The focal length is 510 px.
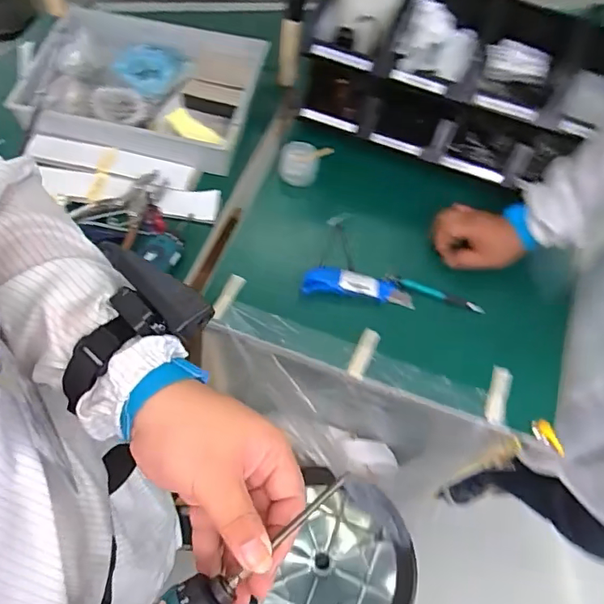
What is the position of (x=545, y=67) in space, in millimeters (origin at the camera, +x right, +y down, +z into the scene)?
(340, -328, 769)

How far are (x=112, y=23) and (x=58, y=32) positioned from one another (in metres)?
0.10

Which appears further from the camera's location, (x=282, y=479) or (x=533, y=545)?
(x=533, y=545)

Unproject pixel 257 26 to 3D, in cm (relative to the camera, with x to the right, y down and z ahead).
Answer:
(-7.6, -44.8, 85.9)

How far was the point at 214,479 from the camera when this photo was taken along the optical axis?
28.3cm

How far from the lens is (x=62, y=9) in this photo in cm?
92.0

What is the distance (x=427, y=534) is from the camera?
119.2 cm

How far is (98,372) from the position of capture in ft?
1.01

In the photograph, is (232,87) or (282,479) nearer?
(282,479)

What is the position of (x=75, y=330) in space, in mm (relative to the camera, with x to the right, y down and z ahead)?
(-146, 19, 314)

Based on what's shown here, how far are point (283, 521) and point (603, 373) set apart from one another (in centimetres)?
52.7

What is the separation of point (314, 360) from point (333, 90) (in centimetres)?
46.6

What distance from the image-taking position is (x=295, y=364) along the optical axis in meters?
0.71

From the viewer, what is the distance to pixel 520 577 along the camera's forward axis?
1.19 meters

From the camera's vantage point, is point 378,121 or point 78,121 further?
point 378,121

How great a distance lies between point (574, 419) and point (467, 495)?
592 millimetres

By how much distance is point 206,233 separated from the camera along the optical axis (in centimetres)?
73.6

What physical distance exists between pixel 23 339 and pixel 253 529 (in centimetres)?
19.4

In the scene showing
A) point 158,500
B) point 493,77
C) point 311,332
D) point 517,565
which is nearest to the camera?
point 158,500

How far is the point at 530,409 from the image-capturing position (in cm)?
71.2

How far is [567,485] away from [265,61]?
845mm

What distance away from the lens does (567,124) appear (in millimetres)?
700

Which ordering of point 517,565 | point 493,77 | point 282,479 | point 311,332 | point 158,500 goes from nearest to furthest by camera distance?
1. point 282,479
2. point 158,500
3. point 311,332
4. point 493,77
5. point 517,565
